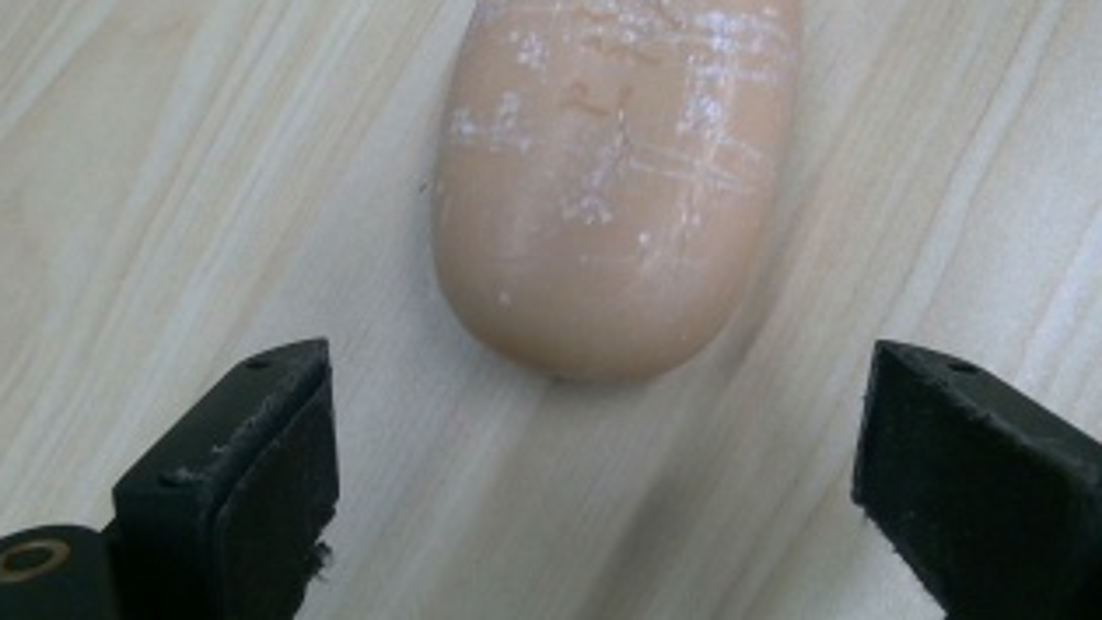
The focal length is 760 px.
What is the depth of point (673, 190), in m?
0.12
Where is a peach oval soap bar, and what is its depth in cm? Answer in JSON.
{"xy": [620, 85], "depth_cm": 12.0}
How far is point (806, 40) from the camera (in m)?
0.14
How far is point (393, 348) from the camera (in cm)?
14.7
